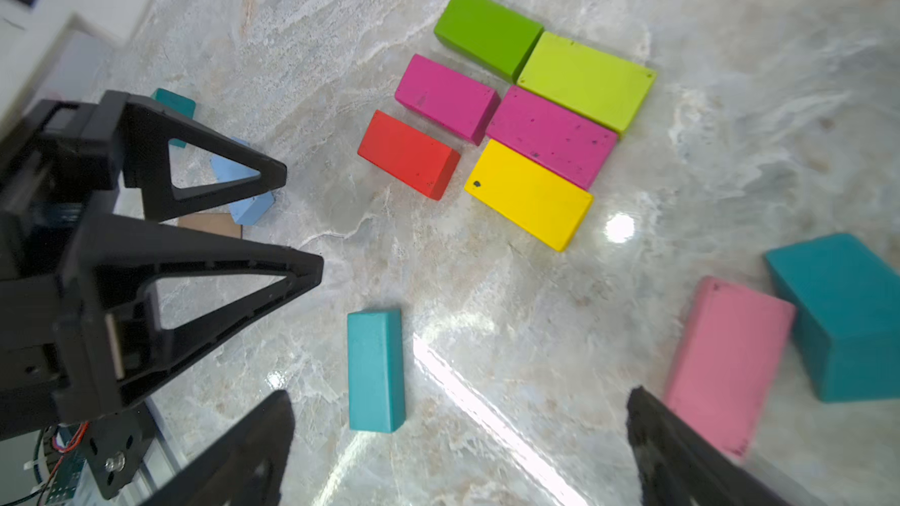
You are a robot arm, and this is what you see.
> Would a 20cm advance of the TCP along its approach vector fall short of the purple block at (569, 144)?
nope
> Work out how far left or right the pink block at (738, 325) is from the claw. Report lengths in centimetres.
right 10.8cm
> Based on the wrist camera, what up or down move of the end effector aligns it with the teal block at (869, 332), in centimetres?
up 0.4cm
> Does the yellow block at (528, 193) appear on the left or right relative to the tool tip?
right
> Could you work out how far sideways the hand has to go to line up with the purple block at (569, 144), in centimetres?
right 5.0cm
